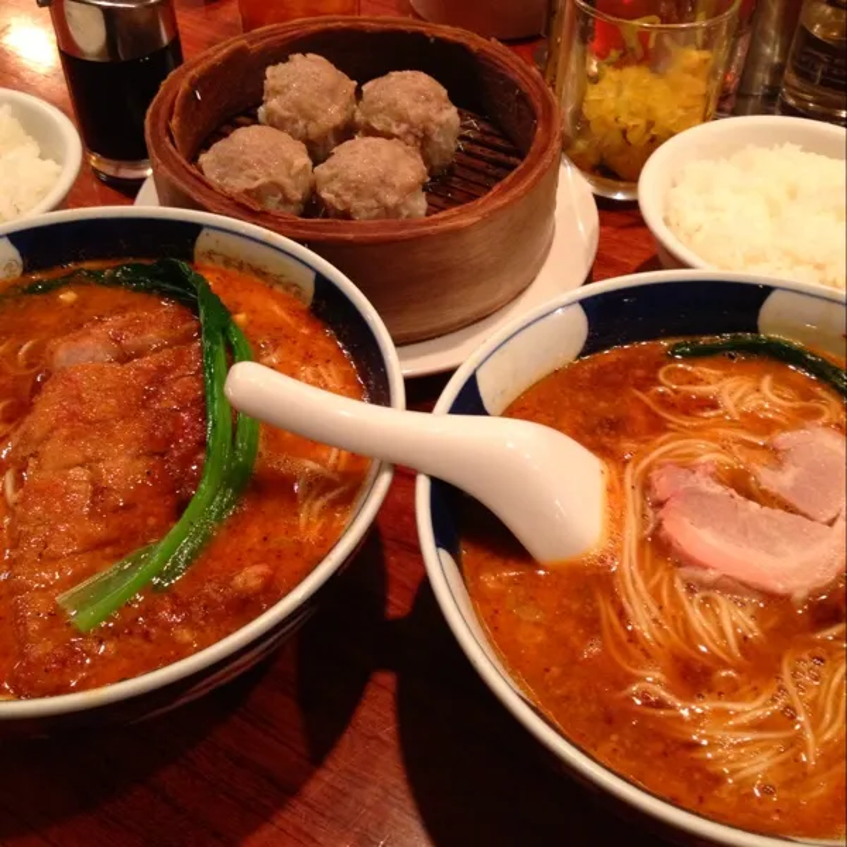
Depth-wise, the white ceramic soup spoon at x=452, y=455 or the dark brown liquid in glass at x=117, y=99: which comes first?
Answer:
the white ceramic soup spoon
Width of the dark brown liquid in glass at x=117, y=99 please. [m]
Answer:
0.068 m
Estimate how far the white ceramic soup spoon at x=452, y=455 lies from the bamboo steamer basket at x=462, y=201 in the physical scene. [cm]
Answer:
22.7 cm
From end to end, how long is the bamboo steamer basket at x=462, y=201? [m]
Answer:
0.183 m
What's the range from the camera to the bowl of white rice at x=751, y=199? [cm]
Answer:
56.2 cm
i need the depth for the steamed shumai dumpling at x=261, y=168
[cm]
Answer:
59.0 cm
